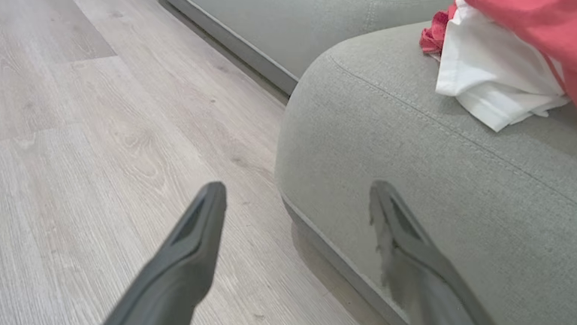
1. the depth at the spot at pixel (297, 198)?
I'd estimate 53.5 cm.
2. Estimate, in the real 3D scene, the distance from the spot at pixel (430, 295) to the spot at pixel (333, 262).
~48.2 cm
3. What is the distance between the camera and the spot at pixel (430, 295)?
It's 7.3 cm away.
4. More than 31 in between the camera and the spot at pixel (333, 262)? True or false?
false
